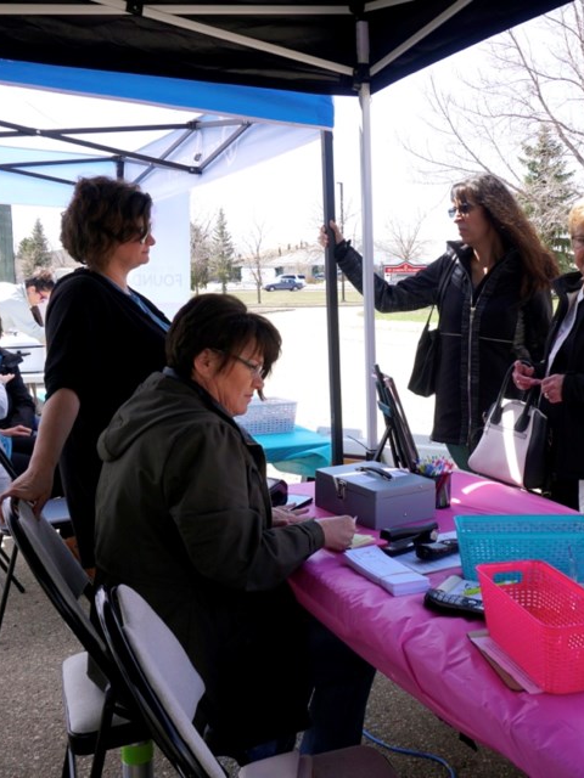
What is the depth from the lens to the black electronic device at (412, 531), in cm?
197.7
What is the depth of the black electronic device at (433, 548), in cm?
185.0
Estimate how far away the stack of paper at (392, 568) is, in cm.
172.3
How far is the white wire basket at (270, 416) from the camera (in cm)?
401.6
